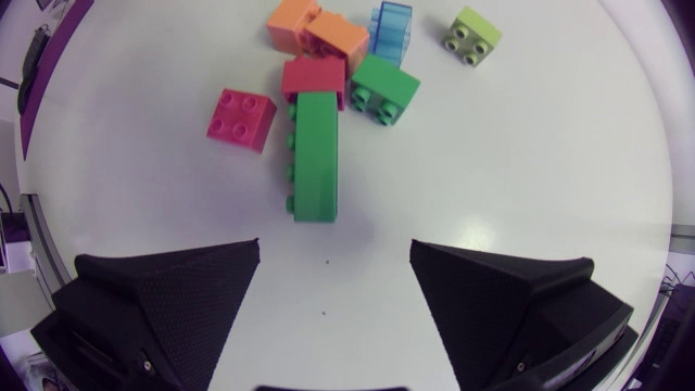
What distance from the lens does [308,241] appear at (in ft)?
0.46

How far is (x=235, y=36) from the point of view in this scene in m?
0.15

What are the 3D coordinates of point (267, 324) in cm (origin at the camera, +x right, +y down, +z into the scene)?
(-4.7, 9.3, 13.9)

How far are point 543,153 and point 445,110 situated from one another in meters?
0.09

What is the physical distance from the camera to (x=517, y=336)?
4.0 centimetres

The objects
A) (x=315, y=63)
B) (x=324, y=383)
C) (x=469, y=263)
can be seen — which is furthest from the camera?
(x=324, y=383)

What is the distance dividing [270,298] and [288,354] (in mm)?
46

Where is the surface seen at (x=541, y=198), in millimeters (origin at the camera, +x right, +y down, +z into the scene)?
(151, 11, 139)

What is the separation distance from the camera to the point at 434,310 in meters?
0.09

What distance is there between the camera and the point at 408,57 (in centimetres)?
14.6

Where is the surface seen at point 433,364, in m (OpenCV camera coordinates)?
(0.070, 0.132, 0.135)

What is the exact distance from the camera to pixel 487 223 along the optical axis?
13.9 centimetres

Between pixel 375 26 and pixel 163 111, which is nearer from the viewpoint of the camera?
pixel 375 26

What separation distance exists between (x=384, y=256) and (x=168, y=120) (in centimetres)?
17.8

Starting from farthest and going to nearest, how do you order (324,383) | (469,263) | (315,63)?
1. (324,383)
2. (315,63)
3. (469,263)

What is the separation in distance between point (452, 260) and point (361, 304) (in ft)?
0.27

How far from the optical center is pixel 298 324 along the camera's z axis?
0.14 meters

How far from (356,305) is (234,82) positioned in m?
0.17

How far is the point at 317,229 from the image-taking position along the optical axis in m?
0.14

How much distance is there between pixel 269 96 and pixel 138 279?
13.3 centimetres

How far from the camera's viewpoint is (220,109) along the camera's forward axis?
12.7 centimetres

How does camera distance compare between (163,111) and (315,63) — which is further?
(163,111)

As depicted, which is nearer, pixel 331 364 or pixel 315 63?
pixel 315 63
